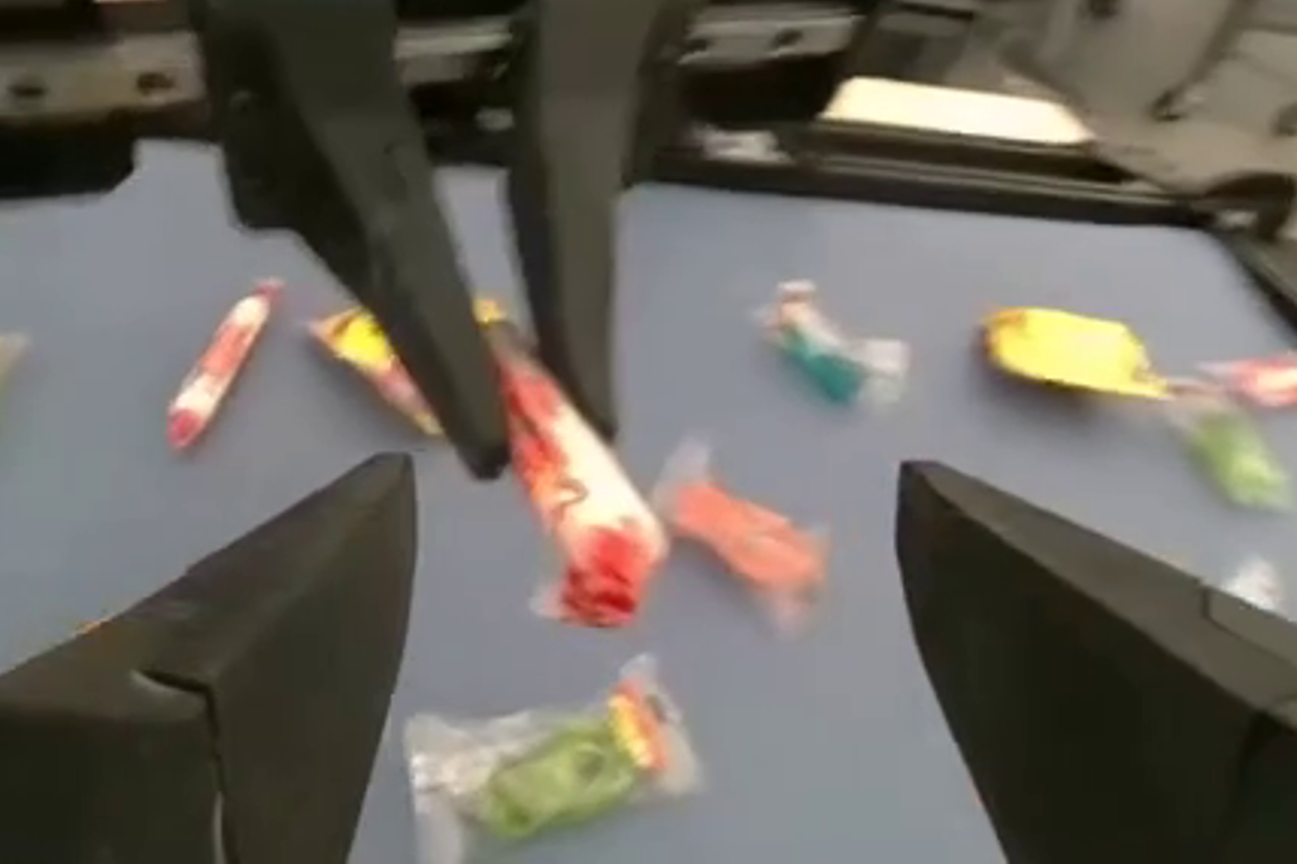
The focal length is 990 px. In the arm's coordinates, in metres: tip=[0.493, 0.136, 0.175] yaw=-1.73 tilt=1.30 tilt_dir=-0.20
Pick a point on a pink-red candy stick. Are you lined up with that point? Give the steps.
Pink-red candy stick: at (192, 407)
Going straight down, the gripper lands at: (640, 577)
Error right in the picture ≈ -0.119 m
Error up in the picture ≈ 0.175 m
Picture right, in the arm's axes = (cos(yaw), sin(yaw)) = (cos(-1.73), sin(-1.73)) = (-0.159, -0.987)
Picture up, in the arm's axes = (-sin(yaw), cos(yaw)) = (0.987, -0.159)
Move = error right × picture right + error up × picture up = -0.119 × (-0.159, -0.987) + 0.175 × (0.987, -0.159) = (0.192, 0.090) m
Goal = tip + move = (0.493, 0.136) + (0.192, 0.090) = (0.685, 0.226) m
Length of the move = √(0.192² + 0.090²) = 0.212 m
Lined up (within 0.02 m)? 0.212 ≥ 0.02, so no
